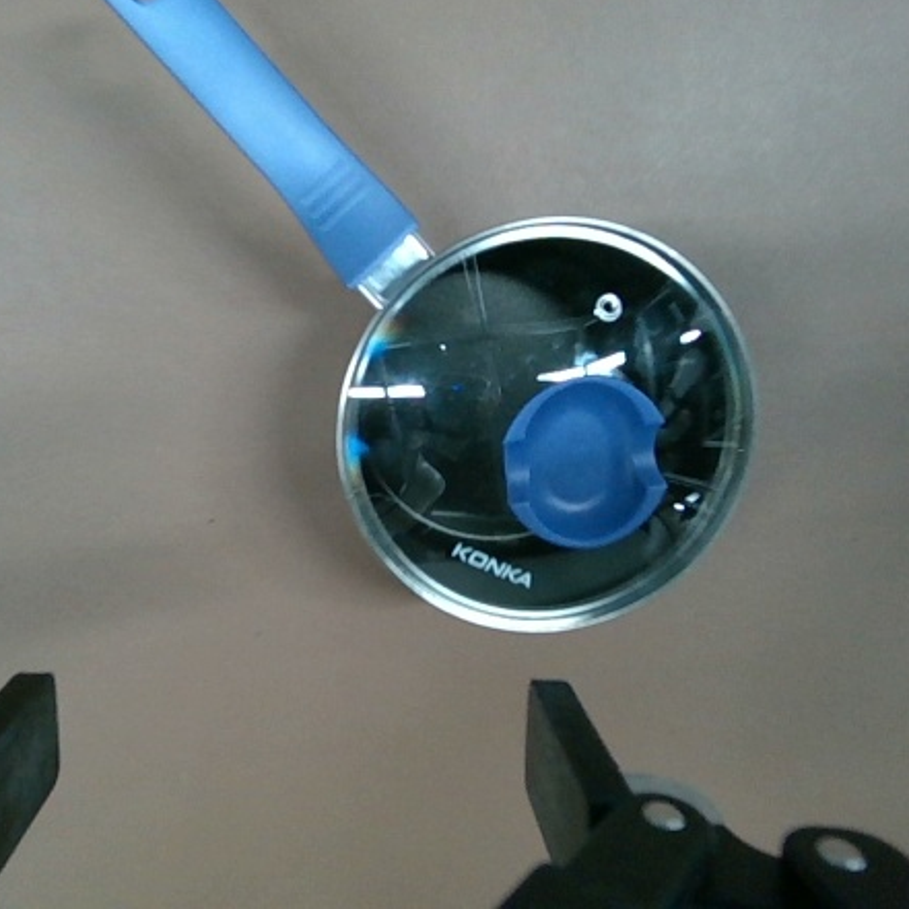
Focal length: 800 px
Q1. Does the straight-line distance between the gripper's fingertips and the blue knob exceed 7 cm? True or false?
A1. True

Q2. What camera-frame translation would place the blue knob at (586, 485) exactly where the lid at (549, 398) is (left/right, up/down, forward/back)? Answer in centimetres.
A2. Left 1.5 cm, then up 3.1 cm, then back 0.6 cm

